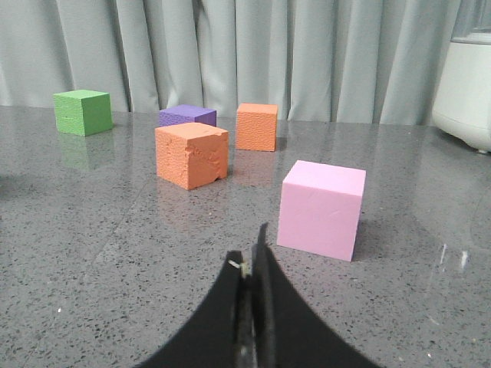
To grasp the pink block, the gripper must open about 6 centimetres.
